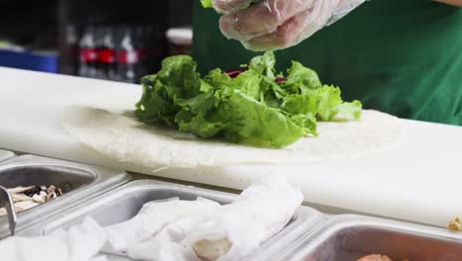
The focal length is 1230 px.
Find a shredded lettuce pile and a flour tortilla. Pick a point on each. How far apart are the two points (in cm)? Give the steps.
Shredded lettuce pile: pixel (242, 102), depth: about 105.2 cm
Flour tortilla: pixel (221, 153), depth: about 102.3 cm
Offset across the image: about 4.7 cm
Depth offset = 105.2 - 102.3 = 2.9 cm
Total distance = sqrt(offset across the image^2 + depth offset^2) = sqrt(4.7^2 + 2.9^2) = 5.5 cm
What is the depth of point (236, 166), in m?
0.991
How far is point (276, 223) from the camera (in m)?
0.877
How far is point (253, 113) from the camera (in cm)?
105.3
